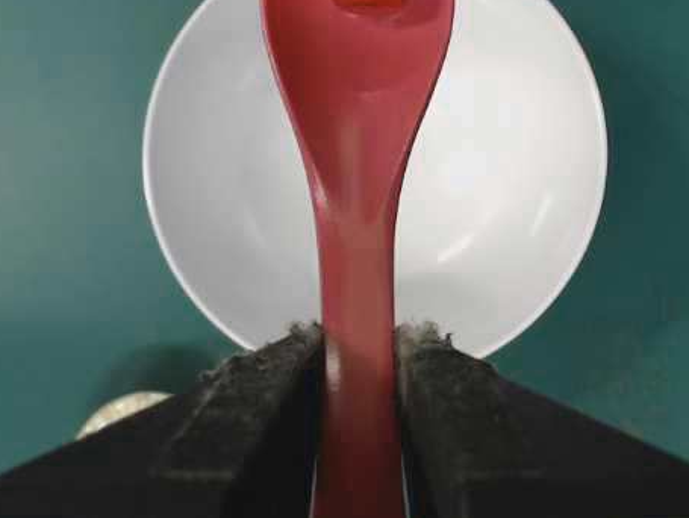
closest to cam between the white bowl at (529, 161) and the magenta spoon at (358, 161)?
The magenta spoon is the nearer one.
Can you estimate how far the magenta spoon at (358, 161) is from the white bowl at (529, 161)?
Somewhere around 203 millimeters.
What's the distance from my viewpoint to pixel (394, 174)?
It's about 168 millimeters away.
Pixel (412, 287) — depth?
That's 370 millimeters.
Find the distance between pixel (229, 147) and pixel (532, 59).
Close to 113 millimeters.
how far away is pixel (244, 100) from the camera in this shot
I'd estimate 365 millimeters.
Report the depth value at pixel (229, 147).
364 millimeters from the camera.
